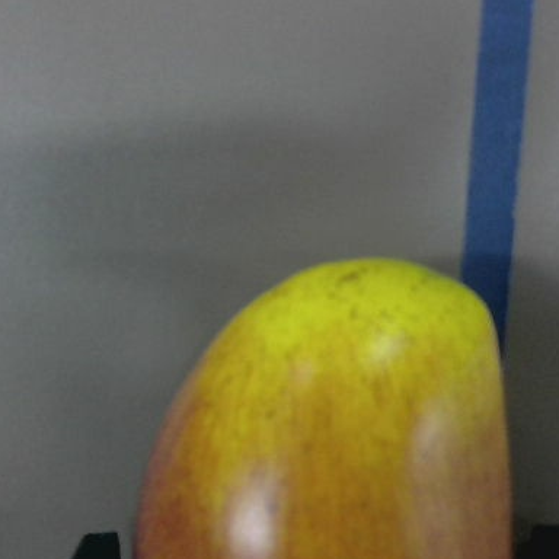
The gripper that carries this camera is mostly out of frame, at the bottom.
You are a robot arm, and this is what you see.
<question>From the wrist camera view, how far is the mango at [331, 460] from the fingertips?
[A] 6.3 centimetres
[B] 12.3 centimetres
[C] 24.1 centimetres
[D] 47.2 centimetres</question>
<answer>A</answer>
